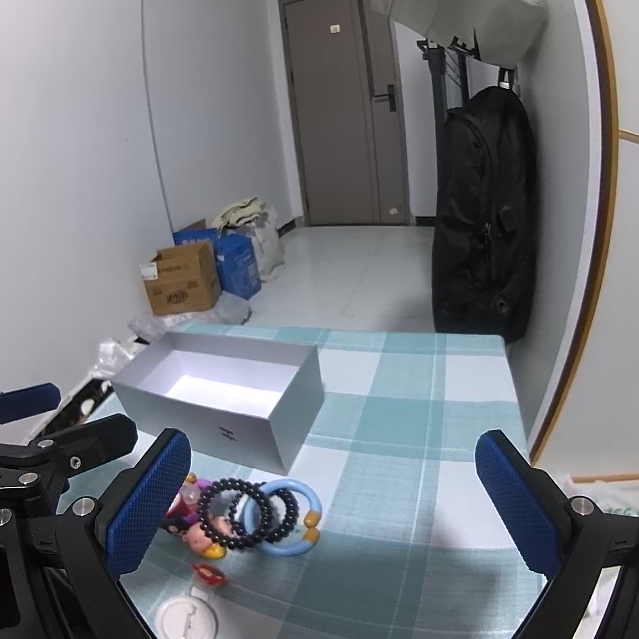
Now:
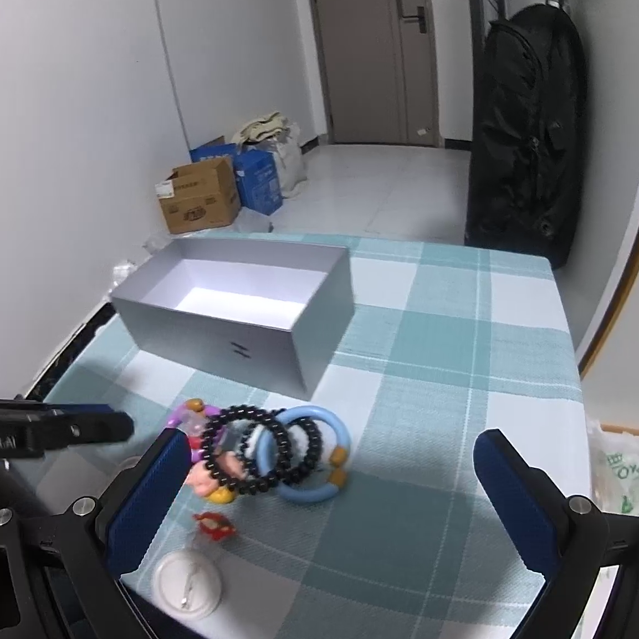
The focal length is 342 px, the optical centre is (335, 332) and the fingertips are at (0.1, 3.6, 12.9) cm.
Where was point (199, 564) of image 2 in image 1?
[196, 606]
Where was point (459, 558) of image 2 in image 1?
[418, 596]
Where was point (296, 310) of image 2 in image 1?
[273, 400]
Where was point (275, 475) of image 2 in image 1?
[259, 534]
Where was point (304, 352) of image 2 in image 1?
[281, 436]
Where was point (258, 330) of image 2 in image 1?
[241, 417]
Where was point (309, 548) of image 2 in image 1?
[290, 593]
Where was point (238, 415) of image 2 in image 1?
[226, 487]
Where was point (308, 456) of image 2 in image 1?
[286, 519]
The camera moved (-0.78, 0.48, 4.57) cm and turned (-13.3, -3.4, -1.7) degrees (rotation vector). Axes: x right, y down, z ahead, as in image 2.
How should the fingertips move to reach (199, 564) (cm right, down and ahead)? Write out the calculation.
Same point in image 1: (196, 606)
Lens distortion: too large to triangulate
Depth by eye: about 14.4 cm
Right of the camera: about -7.4 cm
Down from the camera: about 12.6 cm
From the fingertips = (right, down, depth) - fingertips = (-7.4, 12.6, 14.4) - (0.1, 3.6, 12.9) = (-7.5, 9.0, 1.5) cm
Is that point where the fingertips would close? no
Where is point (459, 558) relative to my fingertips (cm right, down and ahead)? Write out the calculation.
Same point in image 1: (418, 596)
Lens distortion: too large to triangulate
Depth by eye: about 13.6 cm
Right of the camera: about 6.3 cm
Down from the camera: about 11.4 cm
From the fingertips = (right, down, depth) - fingertips = (6.3, 11.4, 13.6) - (0.1, 3.6, 12.9) = (6.2, 7.8, 0.7) cm
Is that point where the fingertips would close? no
